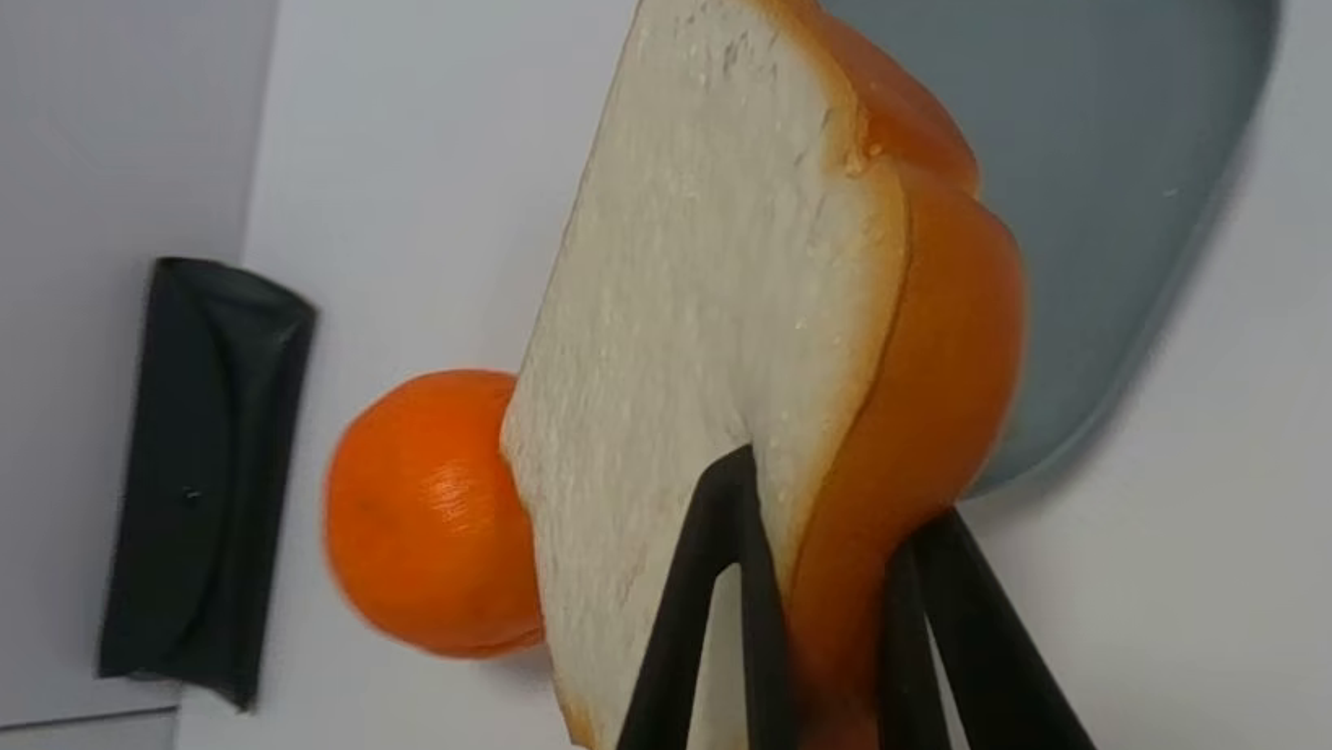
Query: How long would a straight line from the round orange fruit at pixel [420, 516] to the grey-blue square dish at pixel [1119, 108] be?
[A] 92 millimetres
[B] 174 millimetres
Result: B
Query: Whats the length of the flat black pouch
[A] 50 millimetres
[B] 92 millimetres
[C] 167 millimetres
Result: C
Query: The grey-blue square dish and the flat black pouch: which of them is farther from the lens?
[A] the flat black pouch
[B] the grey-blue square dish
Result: A
